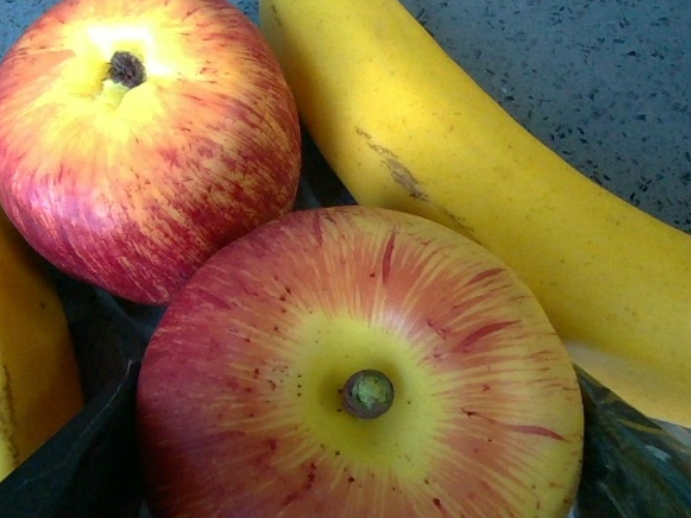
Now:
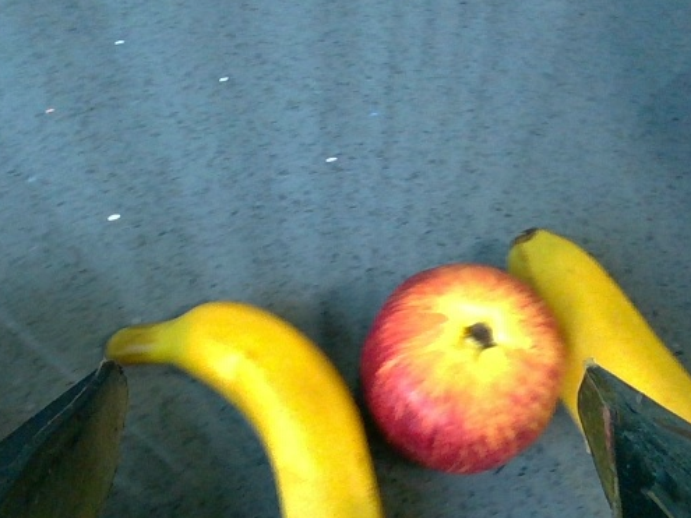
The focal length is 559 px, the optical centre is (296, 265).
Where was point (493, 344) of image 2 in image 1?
[143, 80]
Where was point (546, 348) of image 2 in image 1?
[224, 70]
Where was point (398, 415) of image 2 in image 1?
[20, 220]
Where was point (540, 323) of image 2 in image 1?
[215, 34]
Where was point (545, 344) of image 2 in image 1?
[221, 64]
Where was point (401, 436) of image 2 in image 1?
[49, 254]
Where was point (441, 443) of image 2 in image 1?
[82, 250]
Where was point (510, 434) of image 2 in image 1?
[176, 217]
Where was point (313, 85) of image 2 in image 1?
out of view
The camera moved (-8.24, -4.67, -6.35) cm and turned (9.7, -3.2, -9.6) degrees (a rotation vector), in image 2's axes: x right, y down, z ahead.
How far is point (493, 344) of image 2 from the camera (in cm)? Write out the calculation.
In image 1: (143, 80)
Lens distortion: small
With the camera's turn undone = (143, 80) rotated by (-9.7, 3.2, 9.6) degrees = (205, 163)
Disparity in x = 205 - 493 = -288 px
Pixels from centre = 205 - 296 = -91 px
Depth = (focal length * move right - pixels from centre * move ahead) / disparity = (559 * (-8.24) - (-91) * (-6.35)) / (-288) = (-4606.16 - 577.85) / (-288) = -5184.01 / (-288) = 18.0 cm
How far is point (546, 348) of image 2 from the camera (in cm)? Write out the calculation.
In image 1: (224, 70)
Lens distortion: small
With the camera's turn undone = (224, 70) rotated by (-9.7, 3.2, 9.6) degrees = (282, 165)
Disparity in x = 282 - 546 = -264 px
Pixels from centre = 282 - 296 = -14 px
Depth = (focal length * move right - pixels from centre * move ahead) / disparity = (559 * (-8.24) - (-14) * (-6.35)) / (-264) = (-4606.16 - 88.9) / (-264) = -4695.06 / (-264) = 17.8 cm
